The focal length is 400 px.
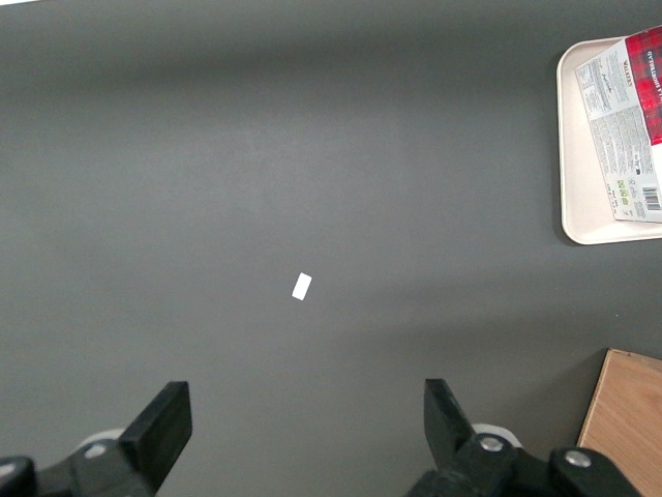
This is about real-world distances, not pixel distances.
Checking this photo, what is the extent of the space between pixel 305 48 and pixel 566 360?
22.04 inches

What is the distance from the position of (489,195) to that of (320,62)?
0.29 metres

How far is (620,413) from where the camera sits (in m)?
0.52

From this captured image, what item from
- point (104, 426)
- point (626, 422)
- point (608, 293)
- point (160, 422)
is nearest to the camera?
point (160, 422)

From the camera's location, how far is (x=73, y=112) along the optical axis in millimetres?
547

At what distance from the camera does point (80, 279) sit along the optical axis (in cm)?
57.6

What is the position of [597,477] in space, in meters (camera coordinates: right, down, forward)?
(0.056, 0.048, 0.086)

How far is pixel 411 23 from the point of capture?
519 millimetres

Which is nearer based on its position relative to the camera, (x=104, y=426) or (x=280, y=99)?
(x=280, y=99)

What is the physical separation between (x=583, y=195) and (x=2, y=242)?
0.77 metres

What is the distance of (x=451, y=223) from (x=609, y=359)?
288mm

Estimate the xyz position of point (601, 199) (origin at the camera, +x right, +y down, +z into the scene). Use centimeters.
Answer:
(35.6, -7.3, 53.0)

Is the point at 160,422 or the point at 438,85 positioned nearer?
the point at 160,422

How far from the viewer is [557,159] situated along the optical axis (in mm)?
530

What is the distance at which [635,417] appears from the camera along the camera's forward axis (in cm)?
49.1

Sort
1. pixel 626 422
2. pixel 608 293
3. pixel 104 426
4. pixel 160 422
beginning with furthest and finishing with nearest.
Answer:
pixel 104 426 > pixel 608 293 > pixel 626 422 > pixel 160 422

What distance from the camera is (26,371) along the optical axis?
0.59 meters

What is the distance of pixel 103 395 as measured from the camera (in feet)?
1.97

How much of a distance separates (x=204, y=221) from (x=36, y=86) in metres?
0.29

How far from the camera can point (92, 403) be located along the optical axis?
0.60 metres

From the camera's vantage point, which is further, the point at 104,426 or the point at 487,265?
the point at 104,426

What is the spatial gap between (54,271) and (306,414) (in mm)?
421

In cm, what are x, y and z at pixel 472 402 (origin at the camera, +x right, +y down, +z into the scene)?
(20.4, 21.8, 58.9)
